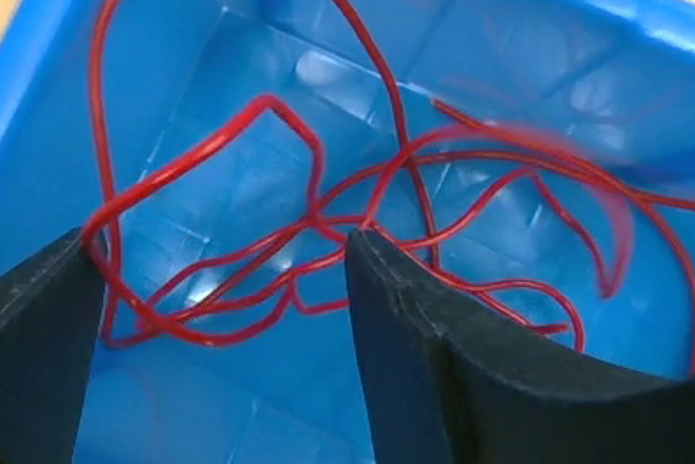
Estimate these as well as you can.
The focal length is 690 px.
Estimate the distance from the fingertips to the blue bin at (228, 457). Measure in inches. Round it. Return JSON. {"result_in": 4}
